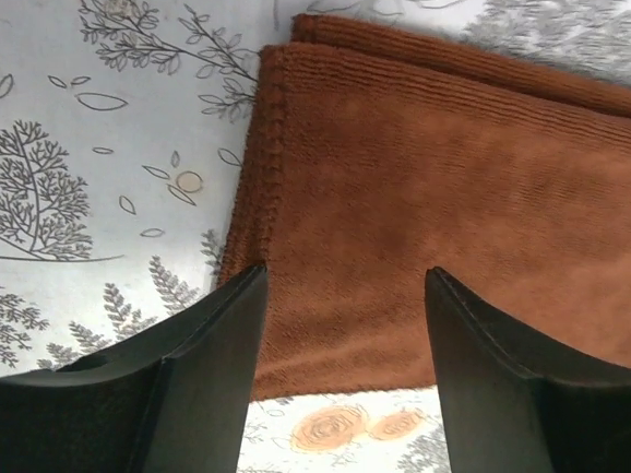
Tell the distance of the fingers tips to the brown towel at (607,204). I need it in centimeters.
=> 11.1 cm
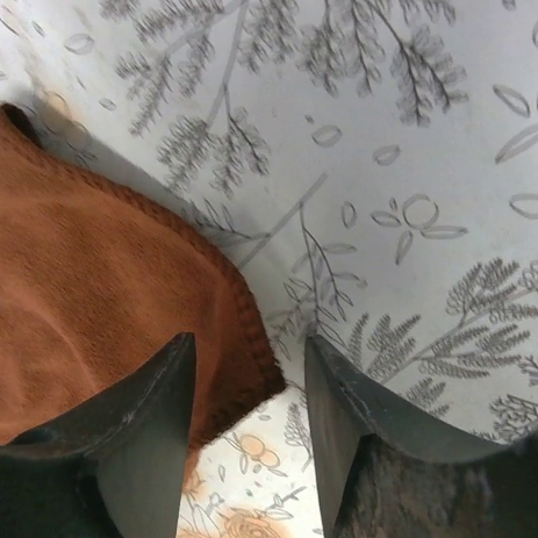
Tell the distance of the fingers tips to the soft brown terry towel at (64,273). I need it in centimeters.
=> 7.1 cm
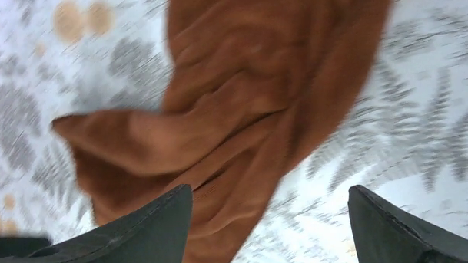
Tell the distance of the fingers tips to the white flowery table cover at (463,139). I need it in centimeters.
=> 13.2 cm
